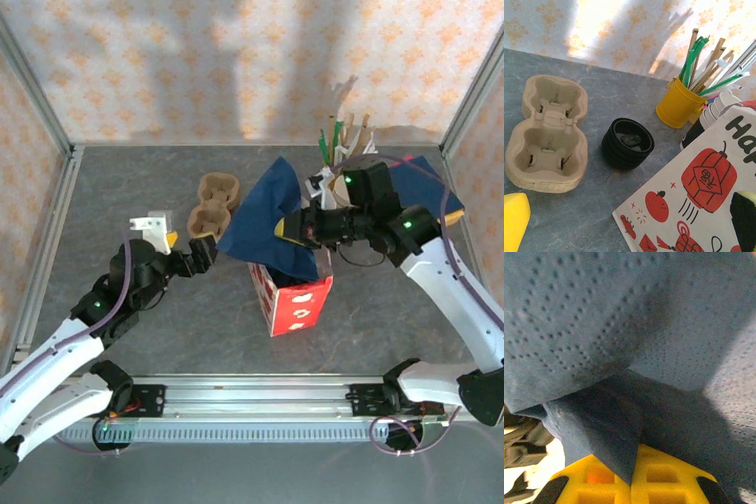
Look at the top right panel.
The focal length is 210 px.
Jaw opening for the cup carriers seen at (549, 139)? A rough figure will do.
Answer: About 4 in across.
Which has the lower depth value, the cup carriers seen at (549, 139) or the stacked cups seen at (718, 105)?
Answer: It looks like the cup carriers is nearer.
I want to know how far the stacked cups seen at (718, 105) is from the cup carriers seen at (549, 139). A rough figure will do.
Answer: Looks like 13 in.
